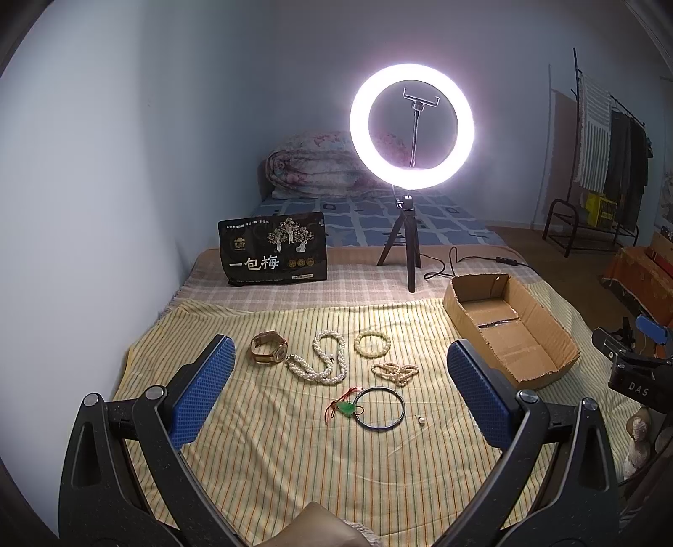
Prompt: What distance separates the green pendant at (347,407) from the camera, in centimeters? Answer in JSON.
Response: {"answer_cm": 30.6}

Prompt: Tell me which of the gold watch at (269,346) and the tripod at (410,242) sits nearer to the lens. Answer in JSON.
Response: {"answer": "gold watch"}

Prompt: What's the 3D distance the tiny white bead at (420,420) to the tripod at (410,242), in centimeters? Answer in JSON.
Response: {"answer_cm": 36.7}

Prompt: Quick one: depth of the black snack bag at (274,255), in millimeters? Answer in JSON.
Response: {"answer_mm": 550}

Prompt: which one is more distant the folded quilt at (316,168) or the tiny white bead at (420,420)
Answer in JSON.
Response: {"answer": "folded quilt"}

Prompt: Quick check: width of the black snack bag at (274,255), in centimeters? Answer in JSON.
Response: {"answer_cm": 14.8}

